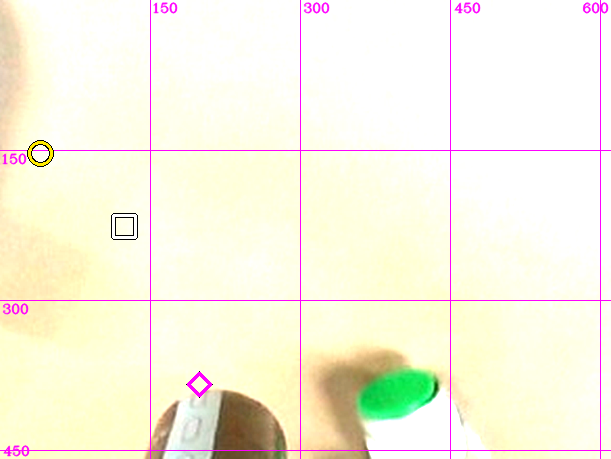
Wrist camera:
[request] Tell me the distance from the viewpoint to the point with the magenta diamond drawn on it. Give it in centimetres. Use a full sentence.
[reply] From where the picture was taken, the point with the magenta diamond drawn on it is about 24.6 centimetres away.
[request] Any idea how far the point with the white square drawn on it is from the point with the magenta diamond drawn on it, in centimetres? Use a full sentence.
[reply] From the point with the white square drawn on it to the point with the magenta diamond drawn on it it is 5.5 centimetres.
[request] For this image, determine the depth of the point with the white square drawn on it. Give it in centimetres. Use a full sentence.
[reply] The depth at the point with the white square drawn on it is 23.1 centimetres.
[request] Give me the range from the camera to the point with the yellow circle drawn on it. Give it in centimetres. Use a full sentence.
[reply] The distance from the camera to the point with the yellow circle drawn on it is 22.3 centimetres.
